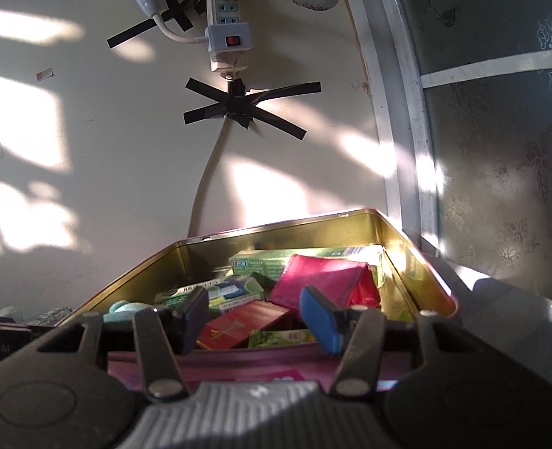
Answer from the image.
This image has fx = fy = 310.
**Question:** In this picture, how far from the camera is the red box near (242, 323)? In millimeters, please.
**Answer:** Close to 273 mm.

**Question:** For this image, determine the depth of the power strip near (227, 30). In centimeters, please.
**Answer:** 38.0 cm.

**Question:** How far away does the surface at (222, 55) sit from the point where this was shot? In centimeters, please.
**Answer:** Around 41.1 cm.

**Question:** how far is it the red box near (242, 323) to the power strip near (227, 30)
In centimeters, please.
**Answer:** Just about 37.8 cm.

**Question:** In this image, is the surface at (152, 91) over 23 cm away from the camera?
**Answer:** Yes

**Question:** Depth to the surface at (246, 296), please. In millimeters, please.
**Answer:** That's 321 mm.

